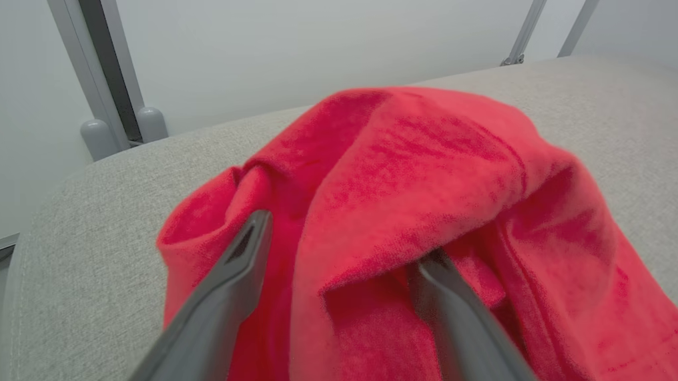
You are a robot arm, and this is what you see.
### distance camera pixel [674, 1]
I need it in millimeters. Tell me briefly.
The camera sees pixel [674, 1] at a depth of 700 mm.

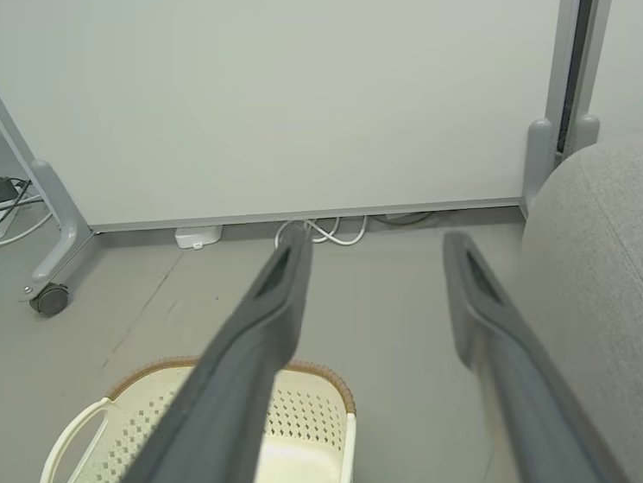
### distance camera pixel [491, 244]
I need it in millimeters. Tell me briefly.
The camera sees pixel [491, 244] at a depth of 809 mm.

